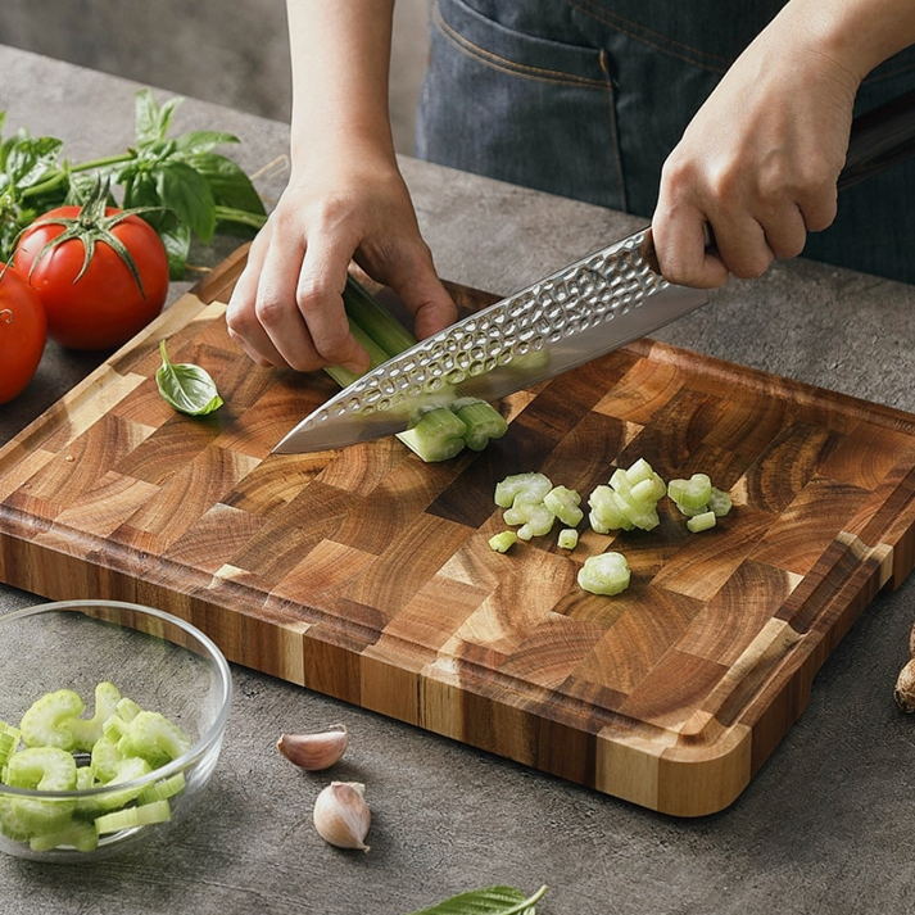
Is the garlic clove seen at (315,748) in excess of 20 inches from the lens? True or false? true
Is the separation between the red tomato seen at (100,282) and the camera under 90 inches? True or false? true
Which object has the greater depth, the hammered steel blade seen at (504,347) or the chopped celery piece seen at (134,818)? the hammered steel blade
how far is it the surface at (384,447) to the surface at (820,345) approx. 9.7 inches
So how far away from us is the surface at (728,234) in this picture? approx. 38.6 inches
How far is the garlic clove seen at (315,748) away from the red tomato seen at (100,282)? approx. 12.4 inches
